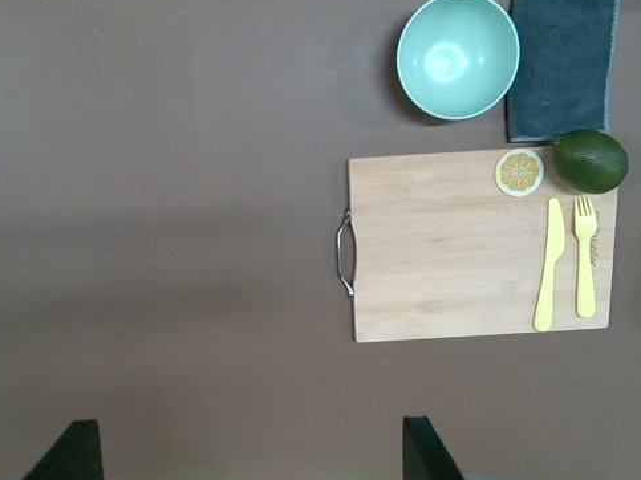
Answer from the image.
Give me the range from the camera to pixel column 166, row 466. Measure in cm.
about 70.1 centimetres
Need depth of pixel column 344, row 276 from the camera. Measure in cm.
about 65.8 centimetres
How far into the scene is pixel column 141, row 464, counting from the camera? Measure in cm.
about 69.9 centimetres
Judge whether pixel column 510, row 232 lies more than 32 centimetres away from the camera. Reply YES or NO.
YES
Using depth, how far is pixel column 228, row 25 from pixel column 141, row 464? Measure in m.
about 0.593 metres
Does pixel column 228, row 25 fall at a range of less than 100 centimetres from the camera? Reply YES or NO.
YES
